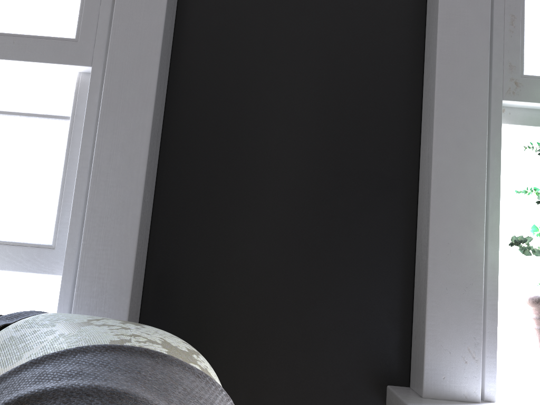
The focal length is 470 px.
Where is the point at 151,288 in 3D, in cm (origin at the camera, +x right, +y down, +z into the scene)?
(-41, 26, 162)

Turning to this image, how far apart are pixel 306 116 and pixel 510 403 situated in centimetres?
116

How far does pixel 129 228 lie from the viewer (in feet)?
4.94

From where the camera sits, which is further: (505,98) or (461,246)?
(505,98)

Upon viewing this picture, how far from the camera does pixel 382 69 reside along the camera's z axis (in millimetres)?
1722

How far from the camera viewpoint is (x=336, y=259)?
163 cm

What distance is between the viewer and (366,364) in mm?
1583

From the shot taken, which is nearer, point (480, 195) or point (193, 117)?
point (480, 195)

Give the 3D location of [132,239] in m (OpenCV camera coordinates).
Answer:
(-0.44, 0.09, 1.50)

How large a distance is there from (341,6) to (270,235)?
0.90 meters

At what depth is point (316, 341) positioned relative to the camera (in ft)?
5.23

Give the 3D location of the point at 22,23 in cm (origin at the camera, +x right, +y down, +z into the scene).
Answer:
(-88, -67, 166)

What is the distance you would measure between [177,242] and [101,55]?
70 centimetres

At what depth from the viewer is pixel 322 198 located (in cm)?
166

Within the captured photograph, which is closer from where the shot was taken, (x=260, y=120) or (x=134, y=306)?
(x=134, y=306)

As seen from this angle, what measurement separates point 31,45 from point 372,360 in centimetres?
160

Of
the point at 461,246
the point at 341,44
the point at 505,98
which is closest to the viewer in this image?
the point at 461,246

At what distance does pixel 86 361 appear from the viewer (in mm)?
593

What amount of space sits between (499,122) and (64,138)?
151 cm

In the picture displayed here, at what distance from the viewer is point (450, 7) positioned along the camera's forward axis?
1604mm

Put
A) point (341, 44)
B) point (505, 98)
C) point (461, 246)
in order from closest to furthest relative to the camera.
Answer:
point (461, 246) < point (505, 98) < point (341, 44)

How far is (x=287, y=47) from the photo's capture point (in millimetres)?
1734

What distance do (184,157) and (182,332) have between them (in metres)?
0.61
